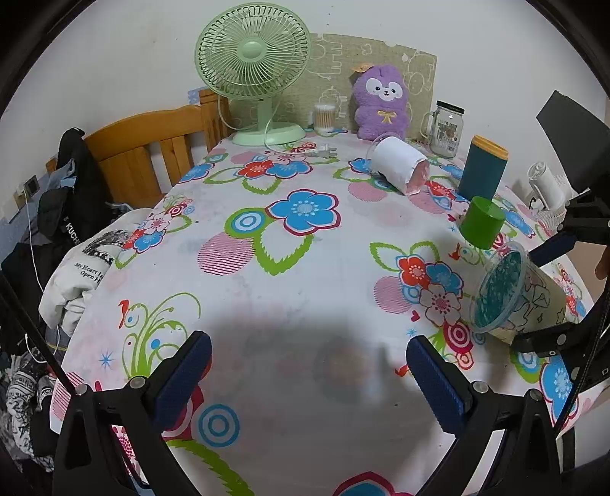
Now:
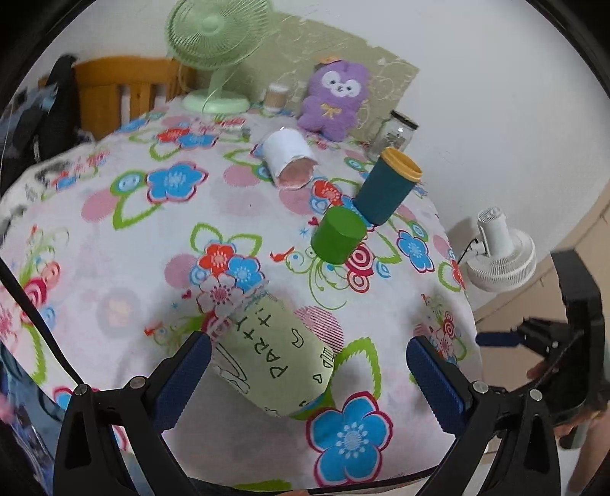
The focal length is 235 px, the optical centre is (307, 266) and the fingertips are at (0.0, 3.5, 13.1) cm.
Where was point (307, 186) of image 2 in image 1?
[422, 188]
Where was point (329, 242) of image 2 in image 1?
[483, 230]
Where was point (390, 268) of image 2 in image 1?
[516, 241]
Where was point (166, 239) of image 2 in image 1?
[350, 268]
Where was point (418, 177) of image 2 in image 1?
[506, 155]
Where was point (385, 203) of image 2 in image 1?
[489, 186]
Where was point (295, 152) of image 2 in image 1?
[417, 156]
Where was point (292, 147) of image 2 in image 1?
[408, 152]
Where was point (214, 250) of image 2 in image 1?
[406, 265]
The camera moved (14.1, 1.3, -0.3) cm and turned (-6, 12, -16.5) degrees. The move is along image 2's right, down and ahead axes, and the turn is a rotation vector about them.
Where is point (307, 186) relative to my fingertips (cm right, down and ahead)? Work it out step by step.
Match in image 1: (422, 188)
Lens distortion: too large to triangulate
Estimated depth ~ 34.3 cm
Right of the camera ~ -0.1 cm
Down from the camera ~ -12.2 cm
Offset = (right, down, depth) - fingertips = (-0.1, -12.2, 34.3) - (0.0, 3.5, 13.1) = (-0.1, -15.7, 21.2) cm
Between the fingers? no
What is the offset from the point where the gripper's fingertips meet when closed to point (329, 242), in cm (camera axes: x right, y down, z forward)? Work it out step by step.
Match in image 1: (483, 230)
Lens distortion: too large to triangulate
Estimated depth ~ 24.9 cm
Right of the camera = (x - centre x) * depth / focal length = (329 - 307) * 24.9 / 235 = 2.3 cm
Down from the camera = (y - centre y) * depth / focal length = (242 - 266) * 24.9 / 235 = -2.5 cm
Offset = (right, down, depth) - fingertips = (2.3, -2.5, 24.9) - (0.0, 3.5, 13.1) = (2.3, -6.0, 11.8) cm
Between the fingers? no
